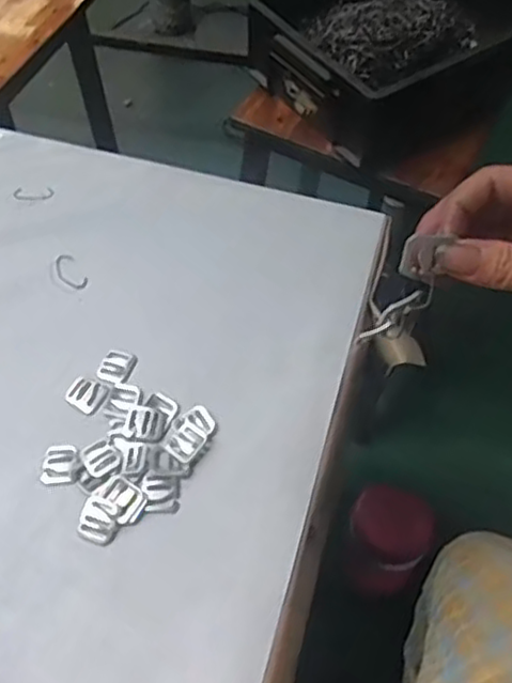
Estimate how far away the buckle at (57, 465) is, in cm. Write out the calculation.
Endpoints: (60, 445), (60, 485)
Real size ≈ 2.7 cm
Apparent size = 485 - 445 = 40 px
Focal length ≈ 730 px
Depth = focal length × real size / apparent size = 730 × 2.7 / 40 = 49.3 cm
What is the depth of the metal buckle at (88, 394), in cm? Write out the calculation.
Endpoints: (97, 380), (76, 411)
Real size ≈ 2.6 cm
Apparent size = √((97 - 76)² + (411 - 380)²) = 37 px
Depth = focal length × real size / apparent size = 730 × 2.6 / 37 = 51.3 cm
